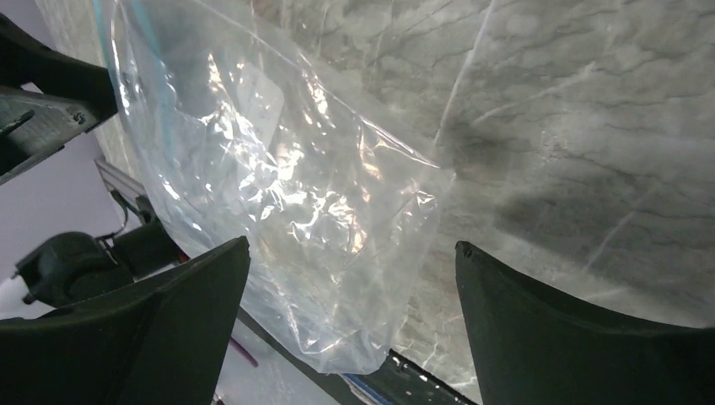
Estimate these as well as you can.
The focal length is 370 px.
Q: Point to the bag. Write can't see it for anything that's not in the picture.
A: (278, 194)
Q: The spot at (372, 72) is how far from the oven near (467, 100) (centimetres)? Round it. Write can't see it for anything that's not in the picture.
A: can't see it
